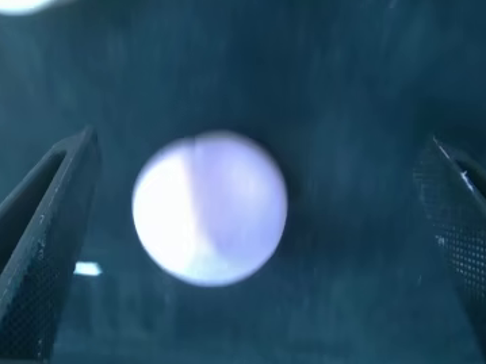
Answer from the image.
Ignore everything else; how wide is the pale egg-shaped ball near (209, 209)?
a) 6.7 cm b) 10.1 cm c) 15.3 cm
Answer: a) 6.7 cm
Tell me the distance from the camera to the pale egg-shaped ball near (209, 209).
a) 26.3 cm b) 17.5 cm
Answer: b) 17.5 cm
